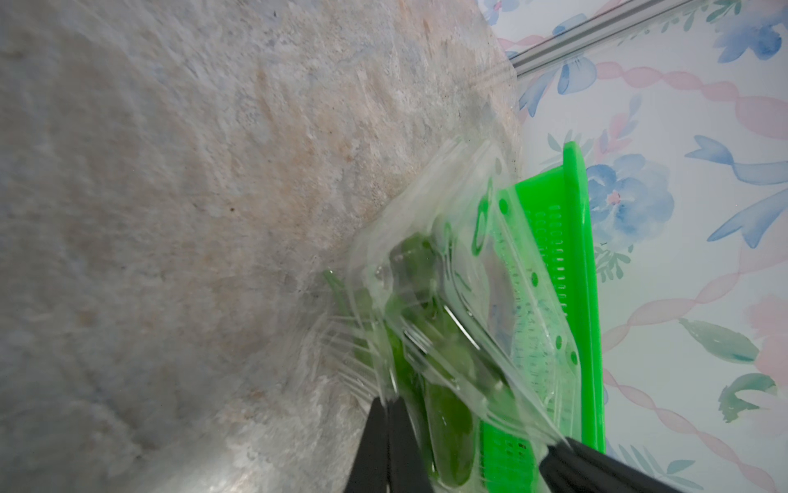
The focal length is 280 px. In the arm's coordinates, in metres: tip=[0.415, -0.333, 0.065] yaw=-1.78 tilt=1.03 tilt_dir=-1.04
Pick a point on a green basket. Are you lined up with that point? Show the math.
Green basket: at (554, 194)
Where the gripper would land, going straight down: (301, 379)
Offset right in the image ≈ 0.201 m
Offset up in the image ≈ 0.119 m
Image right, in the arm's axes = (cos(yaw), sin(yaw)) = (cos(-1.78), sin(-1.78)) = (-0.208, -0.978)
Image up, in the arm's axes = (-sin(yaw), cos(yaw)) = (0.978, -0.208)
Move = offset right × image right + offset up × image up = 0.201 × (-0.208, -0.978) + 0.119 × (0.978, -0.208) = (0.075, -0.221) m
Target = tip + move = (0.415, -0.333) + (0.075, -0.221) = (0.490, -0.554) m
Length of the move = √(0.075² + (-0.221)²) = 0.233 m
Lined up (within 0.02 m)? 0.233 ≥ 0.02, so no
